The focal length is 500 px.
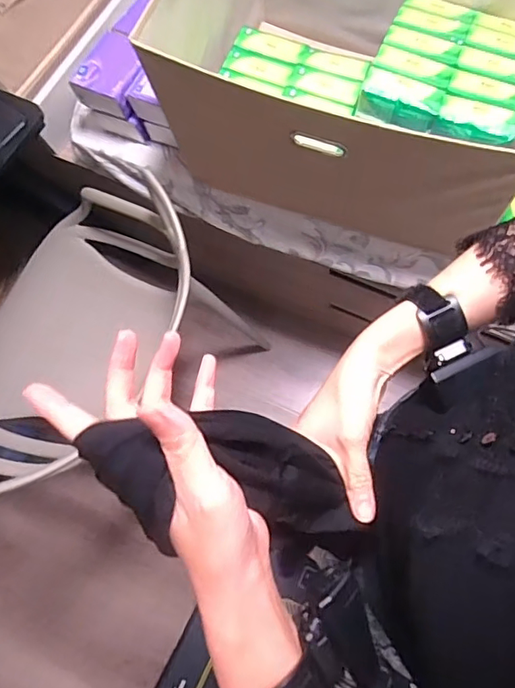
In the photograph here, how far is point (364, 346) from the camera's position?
396 millimetres

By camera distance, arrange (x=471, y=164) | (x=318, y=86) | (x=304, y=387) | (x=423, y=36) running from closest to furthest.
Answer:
(x=471, y=164), (x=423, y=36), (x=318, y=86), (x=304, y=387)

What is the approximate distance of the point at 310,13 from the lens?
997mm

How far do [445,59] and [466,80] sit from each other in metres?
0.06

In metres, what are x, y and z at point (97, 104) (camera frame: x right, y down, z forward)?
(-0.304, -0.471, 0.969)

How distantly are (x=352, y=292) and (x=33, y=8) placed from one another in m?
0.90

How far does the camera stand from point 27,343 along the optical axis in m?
1.18

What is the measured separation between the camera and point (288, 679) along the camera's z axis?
297mm

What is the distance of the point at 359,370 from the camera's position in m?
0.39

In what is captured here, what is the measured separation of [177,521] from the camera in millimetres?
278

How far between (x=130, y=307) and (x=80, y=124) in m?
0.41

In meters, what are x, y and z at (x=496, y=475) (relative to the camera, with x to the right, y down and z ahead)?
(0.124, 0.066, 0.253)

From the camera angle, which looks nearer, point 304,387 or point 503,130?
point 503,130

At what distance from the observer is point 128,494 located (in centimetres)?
29.3

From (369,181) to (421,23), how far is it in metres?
0.36

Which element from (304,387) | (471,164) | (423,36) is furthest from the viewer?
(304,387)

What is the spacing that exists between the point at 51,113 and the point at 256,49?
0.50 meters

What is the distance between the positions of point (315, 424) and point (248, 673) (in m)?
0.16

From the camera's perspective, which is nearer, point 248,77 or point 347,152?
point 347,152

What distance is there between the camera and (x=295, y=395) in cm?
153.6

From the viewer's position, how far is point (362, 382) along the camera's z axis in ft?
1.27

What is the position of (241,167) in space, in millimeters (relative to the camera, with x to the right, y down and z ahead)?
(-25, -320, 871)

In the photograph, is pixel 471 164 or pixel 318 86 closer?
pixel 471 164
